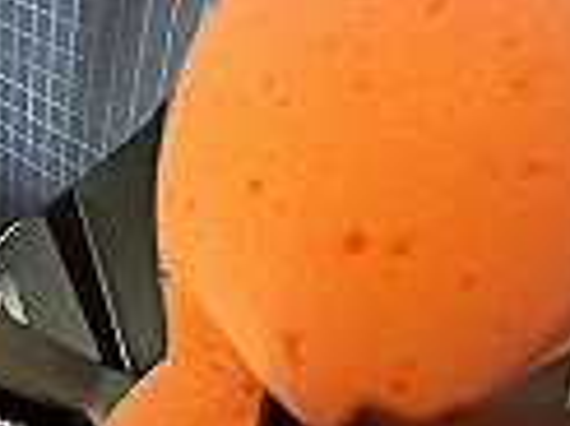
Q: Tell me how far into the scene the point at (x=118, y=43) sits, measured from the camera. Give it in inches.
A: Approximately 25.5 inches.
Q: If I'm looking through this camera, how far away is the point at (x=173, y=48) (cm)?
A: The camera is 61.1 centimetres from the point at (x=173, y=48).
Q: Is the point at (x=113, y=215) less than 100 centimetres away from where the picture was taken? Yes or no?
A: yes
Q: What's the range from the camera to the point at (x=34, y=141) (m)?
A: Looks like 0.799 metres.
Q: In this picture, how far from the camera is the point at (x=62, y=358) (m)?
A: Approximately 0.245 metres.
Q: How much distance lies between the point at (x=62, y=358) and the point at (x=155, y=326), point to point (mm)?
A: Around 164 millimetres, point to point.
